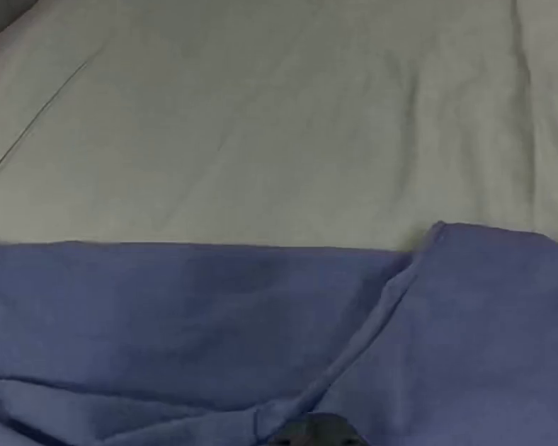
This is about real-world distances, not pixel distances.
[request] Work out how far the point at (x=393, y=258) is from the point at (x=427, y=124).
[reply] 5 inches.
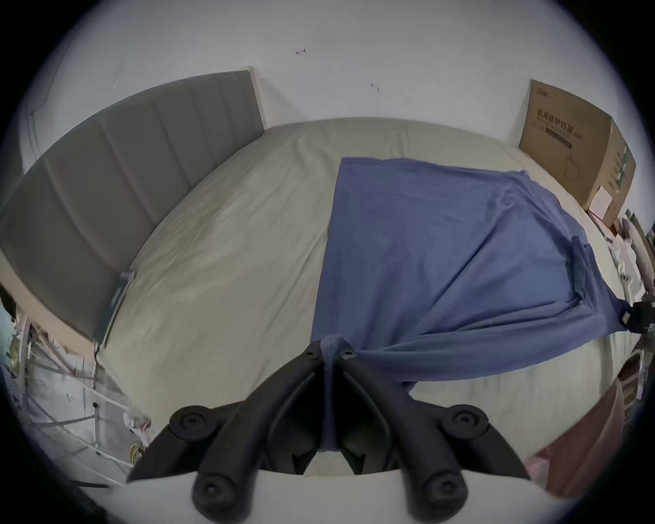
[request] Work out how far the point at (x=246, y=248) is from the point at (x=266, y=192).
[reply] 6 inches.
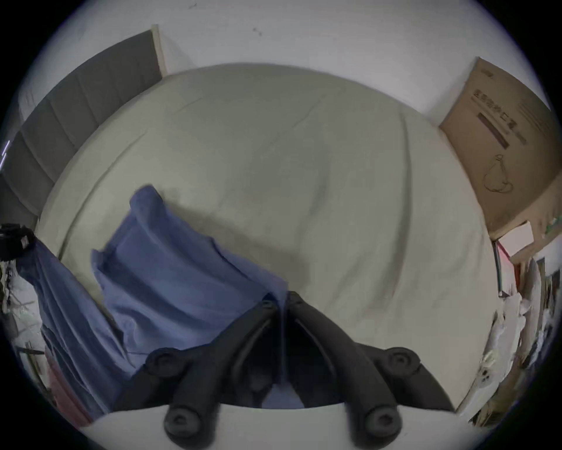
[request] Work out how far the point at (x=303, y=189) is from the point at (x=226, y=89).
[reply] 15 inches.
